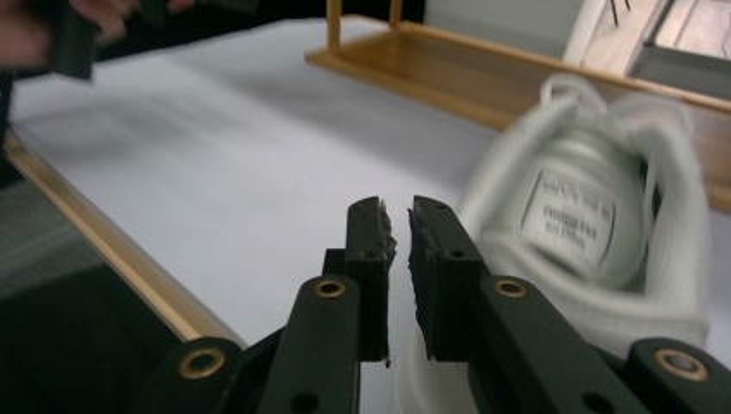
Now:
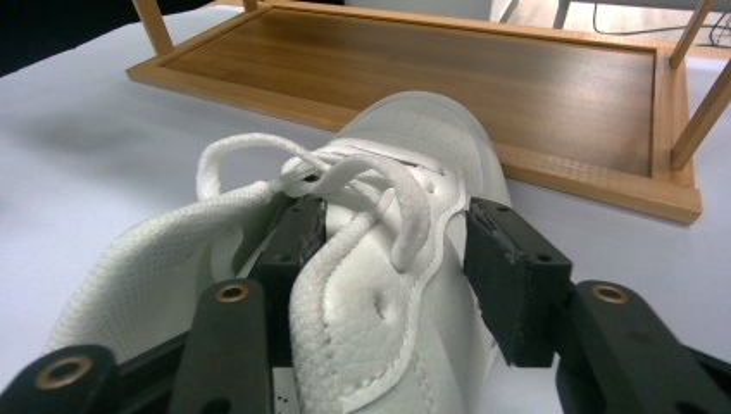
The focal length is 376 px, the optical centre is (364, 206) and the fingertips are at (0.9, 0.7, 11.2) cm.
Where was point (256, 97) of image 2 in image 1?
[419, 91]
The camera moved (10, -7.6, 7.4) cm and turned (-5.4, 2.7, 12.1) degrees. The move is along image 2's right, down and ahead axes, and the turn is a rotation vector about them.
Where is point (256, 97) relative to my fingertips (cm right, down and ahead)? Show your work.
Same point in image 1: (419, 91)
Lens distortion: small
Corrected for the turn = (419, 91) rotated by (5.4, -2.7, -12.1) degrees = (373, 44)
Shift in x = 373 - 256 = 117 px
Pixels from centre = 373 - 364 = 9 px
Depth = (focal length * move right - pixels from centre * move ahead) / shift = (376 * 10 - 9 * 7.4) / 117 = (3760 - 66.6) / 117 = 3693.4 / 117 = 31.6 cm
Right of the camera ~ -9.2 cm
Down from the camera ~ -9.2 cm
Offset = (right, down, depth) - fingertips = (-9.2, -9.2, 31.6) - (0.9, 0.7, 11.2) = (-10.1, -9.9, 20.4) cm
Between the fingers? no
